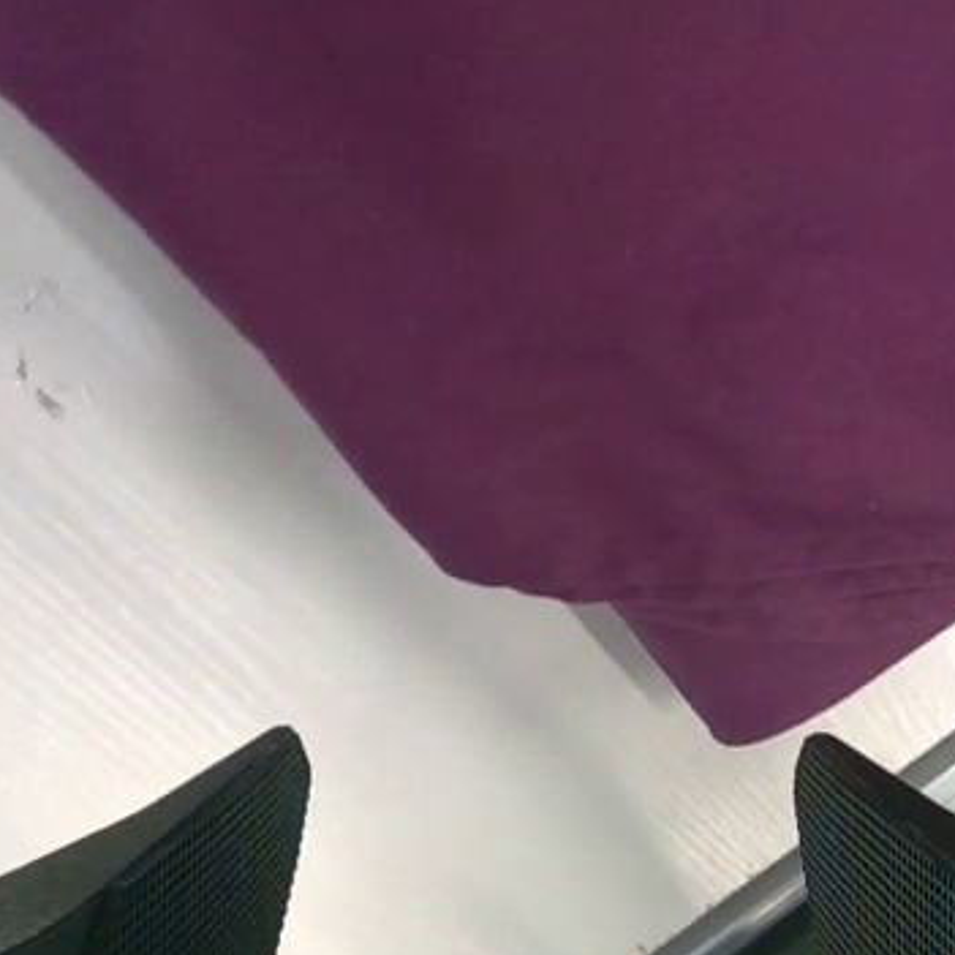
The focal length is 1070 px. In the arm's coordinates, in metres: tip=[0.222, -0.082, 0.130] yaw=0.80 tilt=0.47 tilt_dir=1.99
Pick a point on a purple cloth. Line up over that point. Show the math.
Purple cloth: at (771, 297)
Going straight down, the gripper lands at: (460, 486)
Offset right in the image ≈ 0.054 m
Offset up in the image ≈ 0.051 m
Image right, in the arm's axes = (cos(yaw), sin(yaw)) = (cos(0.80), sin(0.80)) = (0.697, 0.717)
Image up, in the arm's axes = (-sin(yaw), cos(yaw)) = (-0.717, 0.697)
Move = offset right × image right + offset up × image up = 0.054 × (0.697, 0.717) + 0.051 × (-0.717, 0.697) = (0.001, 0.074) m
Goal = tip + move = (0.222, -0.082) + (0.001, 0.074) = (0.223, -0.008) m
Distance to move = √(0.001² + 0.074²) = 0.074 m
Lined up already (within 0.02 m)? 0.074 ≥ 0.02, so no
